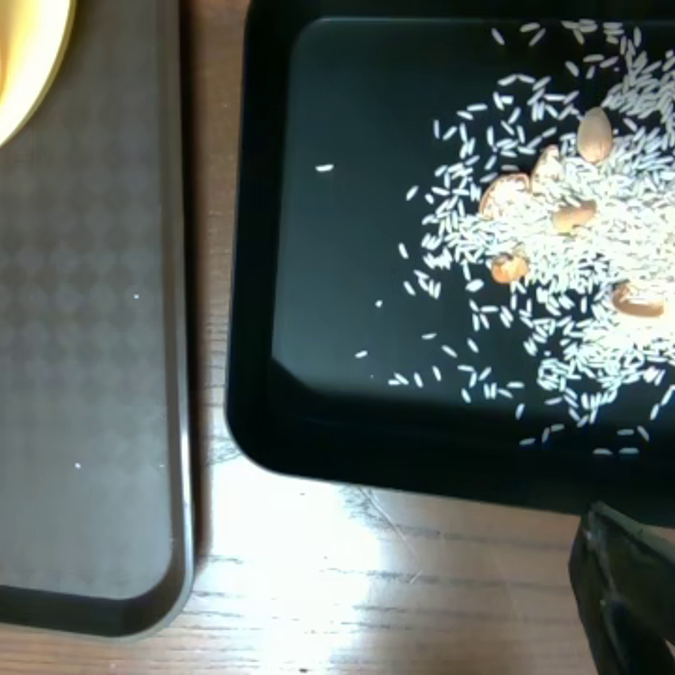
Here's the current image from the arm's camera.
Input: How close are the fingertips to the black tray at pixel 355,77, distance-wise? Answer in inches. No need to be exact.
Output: 8
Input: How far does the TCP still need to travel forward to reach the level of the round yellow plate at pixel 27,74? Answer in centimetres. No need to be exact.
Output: 19
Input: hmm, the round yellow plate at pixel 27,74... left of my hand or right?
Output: left
